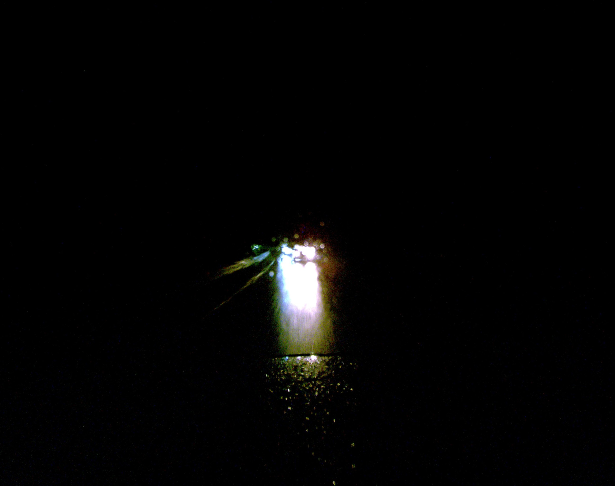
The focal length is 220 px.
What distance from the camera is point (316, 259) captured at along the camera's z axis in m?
20.9

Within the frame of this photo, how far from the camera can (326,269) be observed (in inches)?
521

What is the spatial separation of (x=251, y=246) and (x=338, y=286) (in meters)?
20.8

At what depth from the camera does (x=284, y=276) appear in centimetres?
1097

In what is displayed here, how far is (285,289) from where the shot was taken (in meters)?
7.90

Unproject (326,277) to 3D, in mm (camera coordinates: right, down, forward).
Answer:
(877, 1540, 10562)

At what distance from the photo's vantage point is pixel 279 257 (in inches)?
1060

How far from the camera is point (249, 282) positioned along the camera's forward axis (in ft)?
30.5

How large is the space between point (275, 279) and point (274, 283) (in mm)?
1028

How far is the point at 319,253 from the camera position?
29666 mm

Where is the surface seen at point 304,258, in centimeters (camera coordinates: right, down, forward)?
(-36, 117, 1906)

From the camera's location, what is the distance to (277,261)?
20.6 m

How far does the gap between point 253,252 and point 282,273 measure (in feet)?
51.0

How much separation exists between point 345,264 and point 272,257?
473 inches

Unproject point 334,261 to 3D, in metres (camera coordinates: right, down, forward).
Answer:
(2.20, 1.34, 18.14)

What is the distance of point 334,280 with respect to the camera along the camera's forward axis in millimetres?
9434
